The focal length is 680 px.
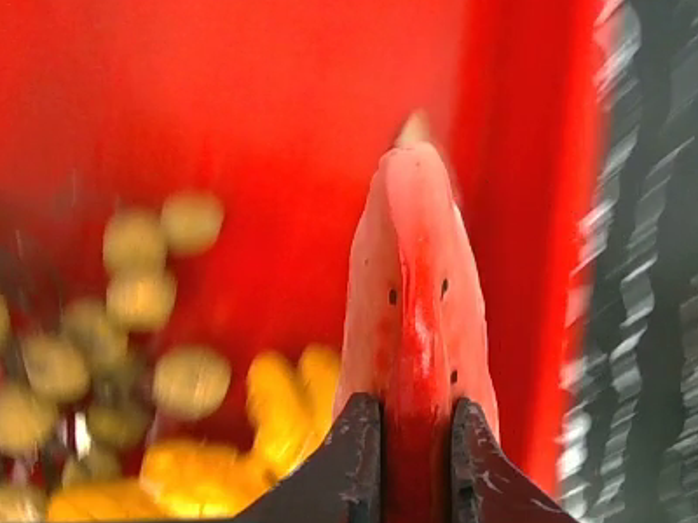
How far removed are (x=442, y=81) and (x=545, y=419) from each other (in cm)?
17.3

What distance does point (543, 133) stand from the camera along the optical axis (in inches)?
10.96

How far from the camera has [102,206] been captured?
0.30 m

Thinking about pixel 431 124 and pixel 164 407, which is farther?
pixel 431 124

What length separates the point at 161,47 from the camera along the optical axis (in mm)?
318

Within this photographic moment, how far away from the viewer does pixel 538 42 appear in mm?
299

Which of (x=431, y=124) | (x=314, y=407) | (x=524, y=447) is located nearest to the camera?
(x=524, y=447)

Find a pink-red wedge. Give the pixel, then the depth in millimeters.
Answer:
[416,290], 135 millimeters

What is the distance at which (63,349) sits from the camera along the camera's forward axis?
241 millimetres

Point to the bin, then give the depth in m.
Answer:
[220,61], 0.321 m

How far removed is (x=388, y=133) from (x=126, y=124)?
0.11 m

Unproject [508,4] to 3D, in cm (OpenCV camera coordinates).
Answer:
(7.8, -12.4, 33.4)

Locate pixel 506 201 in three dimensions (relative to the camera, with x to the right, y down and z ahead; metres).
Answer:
(0.070, -0.027, 0.298)

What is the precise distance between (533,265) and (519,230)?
2.1cm

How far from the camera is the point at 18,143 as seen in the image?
11.87 inches

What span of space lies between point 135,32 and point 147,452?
18.2 cm

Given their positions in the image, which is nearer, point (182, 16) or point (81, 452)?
point (81, 452)

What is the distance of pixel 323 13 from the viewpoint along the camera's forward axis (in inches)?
13.05

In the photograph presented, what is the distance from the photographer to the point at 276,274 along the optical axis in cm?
30.8
